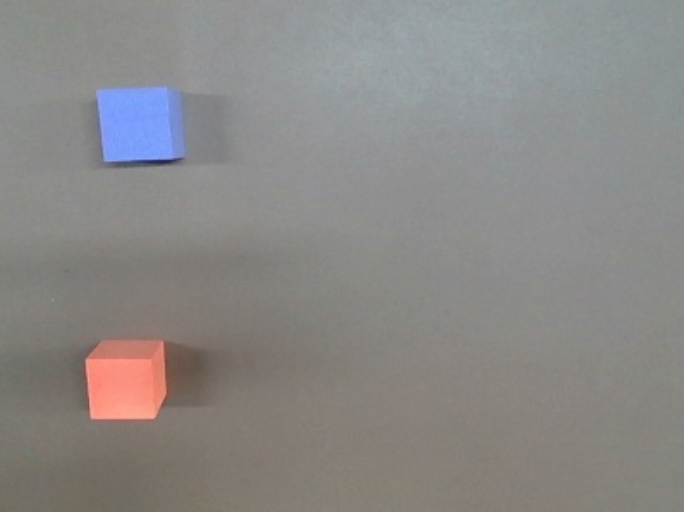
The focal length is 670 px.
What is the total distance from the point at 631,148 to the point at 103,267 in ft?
1.715

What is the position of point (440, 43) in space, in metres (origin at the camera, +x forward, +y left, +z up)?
(0.624, -0.090, 0.193)

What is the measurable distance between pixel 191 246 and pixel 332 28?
0.795 ft

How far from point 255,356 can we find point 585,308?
33.8 centimetres

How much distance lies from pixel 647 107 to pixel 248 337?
0.442 m

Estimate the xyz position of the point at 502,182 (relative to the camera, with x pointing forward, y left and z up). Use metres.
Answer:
(0.650, -0.154, 0.069)

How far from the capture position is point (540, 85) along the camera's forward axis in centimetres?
63.5

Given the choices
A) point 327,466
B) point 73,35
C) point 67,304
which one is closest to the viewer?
point 73,35

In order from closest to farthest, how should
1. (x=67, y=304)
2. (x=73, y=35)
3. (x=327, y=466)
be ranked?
(x=73, y=35)
(x=67, y=304)
(x=327, y=466)

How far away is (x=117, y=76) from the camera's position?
2.021 ft

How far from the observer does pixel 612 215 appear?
660 millimetres

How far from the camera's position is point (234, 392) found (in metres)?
0.678

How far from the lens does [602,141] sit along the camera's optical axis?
647 millimetres

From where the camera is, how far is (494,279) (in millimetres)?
667

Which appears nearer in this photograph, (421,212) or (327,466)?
(421,212)

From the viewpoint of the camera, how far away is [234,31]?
0.614m

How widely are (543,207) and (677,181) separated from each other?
132mm

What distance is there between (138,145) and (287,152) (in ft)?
0.454

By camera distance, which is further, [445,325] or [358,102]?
[445,325]

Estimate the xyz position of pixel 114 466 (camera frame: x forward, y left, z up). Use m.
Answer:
(0.688, 0.244, -0.225)

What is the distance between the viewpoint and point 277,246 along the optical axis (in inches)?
25.67

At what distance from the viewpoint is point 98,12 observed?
0.605 metres

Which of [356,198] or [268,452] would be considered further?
[268,452]
